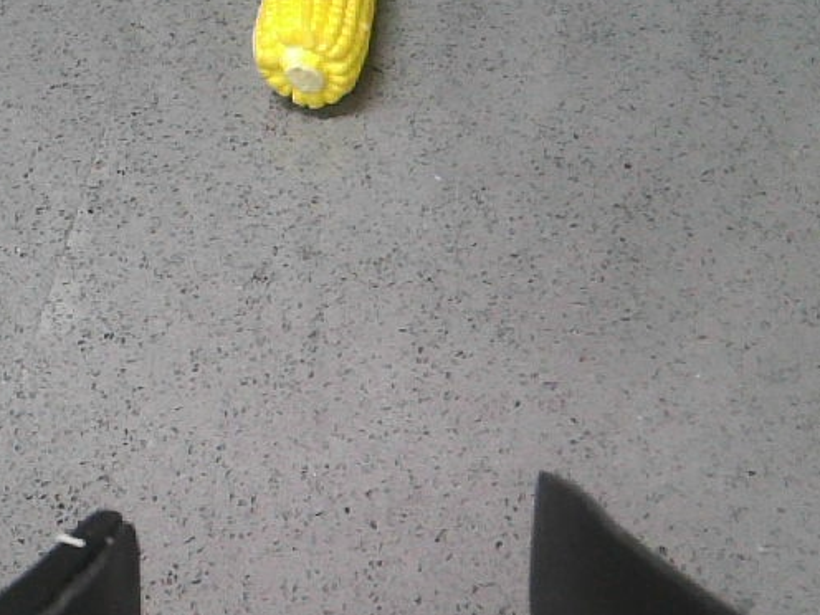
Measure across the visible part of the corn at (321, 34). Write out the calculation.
Actual span ≈ 5.1 cm
Opposite edges: (255, 28), (369, 39)
Span in pixels = √((369 − 255)² + (39 − 28)²) = 115 px
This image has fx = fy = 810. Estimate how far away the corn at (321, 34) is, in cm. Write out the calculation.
Depth = focal length × actual span / span in pixels = 810 × 5.1 / 115 = 35.9 cm
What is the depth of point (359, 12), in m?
0.368
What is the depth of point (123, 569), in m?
0.107
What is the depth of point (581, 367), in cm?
30.6
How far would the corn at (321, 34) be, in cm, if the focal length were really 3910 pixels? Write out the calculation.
Depth = focal length × actual span / span in pixels = 3910 × 5.1 / 115 = 173.4 cm
